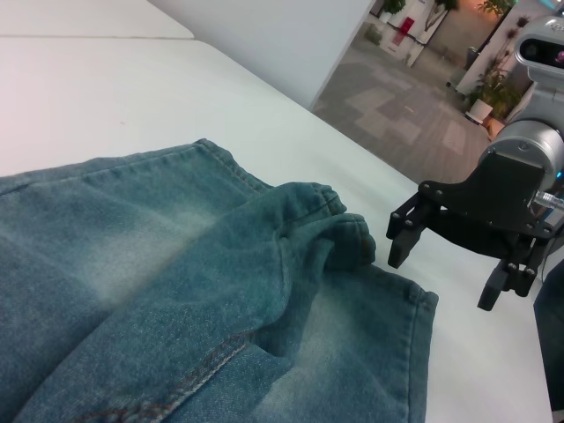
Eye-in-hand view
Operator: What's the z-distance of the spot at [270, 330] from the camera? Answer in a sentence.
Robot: I'd say 30.2 centimeters.
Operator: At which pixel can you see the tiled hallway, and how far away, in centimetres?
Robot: [415, 106], 533.8 centimeters
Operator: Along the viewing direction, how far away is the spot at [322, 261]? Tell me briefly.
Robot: Looks like 39.6 centimeters.
